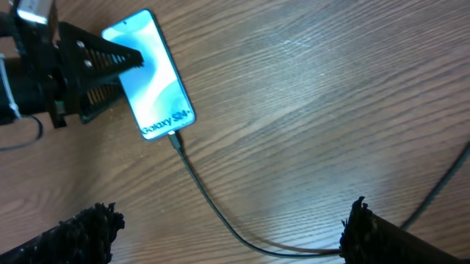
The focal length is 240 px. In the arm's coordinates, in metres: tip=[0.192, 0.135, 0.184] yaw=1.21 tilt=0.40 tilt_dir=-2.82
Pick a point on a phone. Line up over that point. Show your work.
Phone: pixel (152, 83)
Going straight down, the gripper lands at: (276, 141)
Error right in the image: about -0.159 m
Error up in the image: about 0.069 m
Image right, in the arm's axes = (cos(yaw), sin(yaw)) = (cos(1.21), sin(1.21)) = (0.353, 0.936)
Image up, in the arm's axes = (-sin(yaw), cos(yaw)) = (-0.936, 0.353)
Move = error right * image right + error up * image up = -0.159 * (0.353, 0.936) + 0.069 * (-0.936, 0.353) = (-0.121, -0.124) m
Target = tip + move = (0.192, 0.135) + (-0.121, -0.124) = (0.071, 0.011) m
Distance to move = sqrt((-0.121)^2 + (-0.124)^2) = 0.173 m
Lined up before the move (within 0.02 m)? 0.173 >= 0.02, so no
